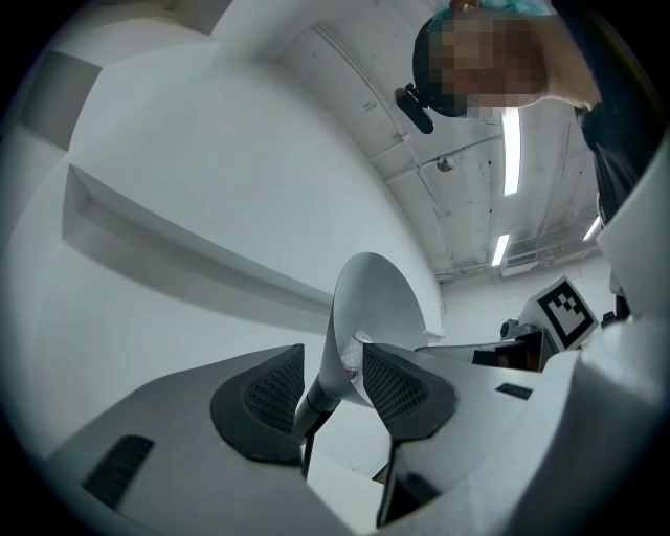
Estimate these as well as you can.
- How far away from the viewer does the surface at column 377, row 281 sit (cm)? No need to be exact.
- 17cm.
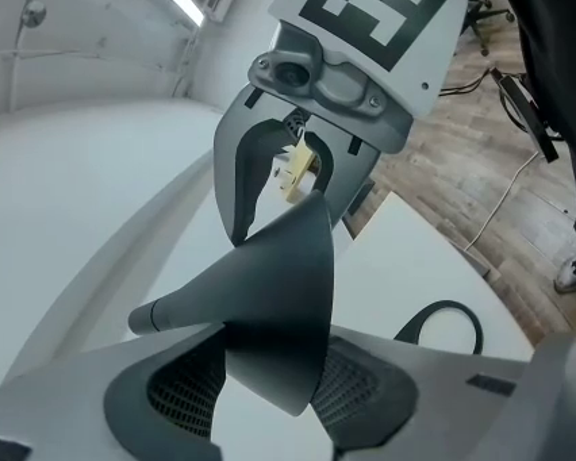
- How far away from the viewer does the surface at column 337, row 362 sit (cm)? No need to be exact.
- 8cm.
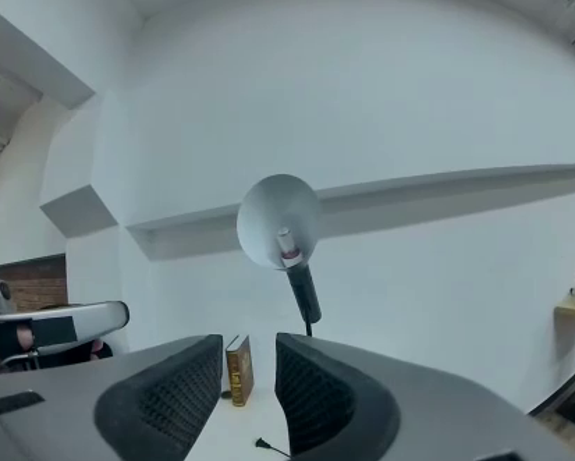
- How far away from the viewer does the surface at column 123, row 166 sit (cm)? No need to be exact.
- 74cm.
